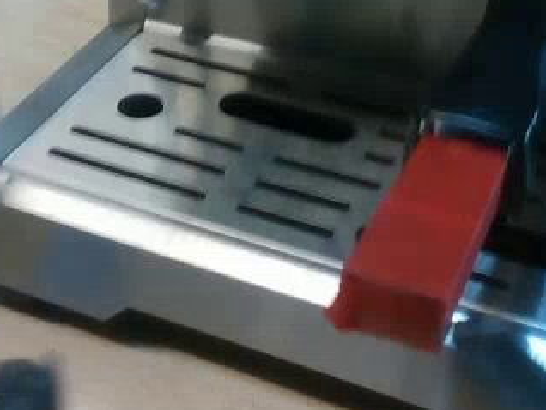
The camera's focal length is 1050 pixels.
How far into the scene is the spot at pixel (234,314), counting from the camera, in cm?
About 35.9 centimeters.
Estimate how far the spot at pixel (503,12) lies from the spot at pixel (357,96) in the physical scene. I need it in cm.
Straight line: 16.0 centimeters.
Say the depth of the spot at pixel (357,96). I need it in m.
Somewhere near 0.426 meters.
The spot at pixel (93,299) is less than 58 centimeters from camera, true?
Yes
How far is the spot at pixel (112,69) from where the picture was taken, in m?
About 0.439 meters from the camera.
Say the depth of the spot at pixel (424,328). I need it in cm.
About 19.9 centimeters.
